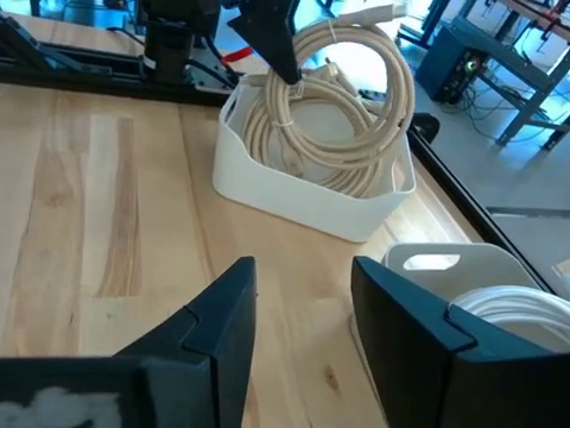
- sideways move to the white bin at (249, 183): left: 3.6 cm
- end effector to the white bin at (249, 183) axial: 26.5 cm
